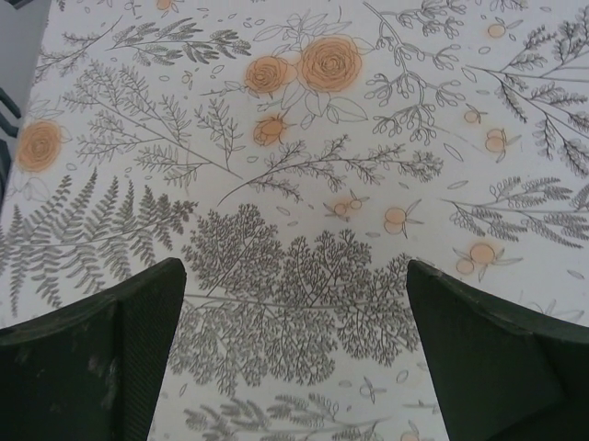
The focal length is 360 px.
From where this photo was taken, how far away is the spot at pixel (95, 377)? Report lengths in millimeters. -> 82 mm
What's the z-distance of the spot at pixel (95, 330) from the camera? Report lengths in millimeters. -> 81 mm
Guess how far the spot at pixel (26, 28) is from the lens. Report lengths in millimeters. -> 336 mm
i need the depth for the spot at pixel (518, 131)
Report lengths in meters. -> 0.194 m
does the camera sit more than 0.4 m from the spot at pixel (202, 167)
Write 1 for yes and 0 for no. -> 0
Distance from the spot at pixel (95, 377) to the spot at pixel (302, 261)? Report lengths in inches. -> 5.3 in
